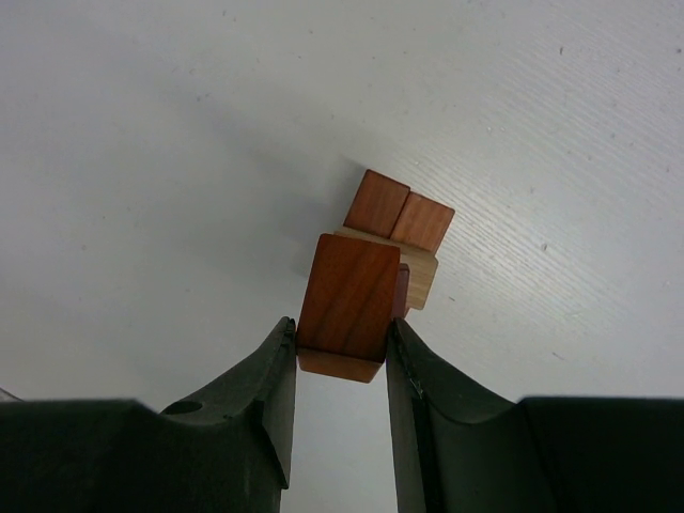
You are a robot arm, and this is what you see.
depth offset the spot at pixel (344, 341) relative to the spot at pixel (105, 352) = -19.3 cm
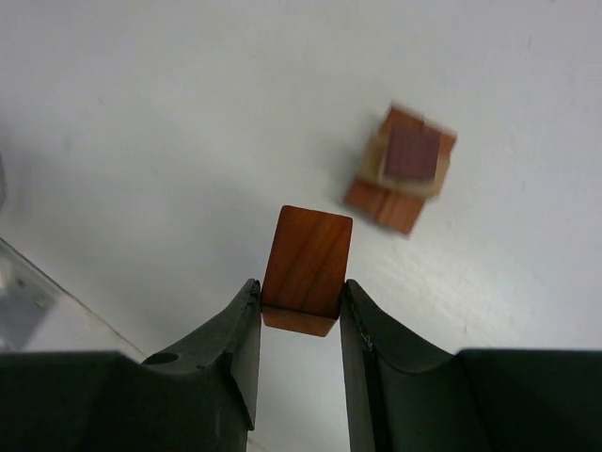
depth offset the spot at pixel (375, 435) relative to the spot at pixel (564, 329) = -24.3 cm
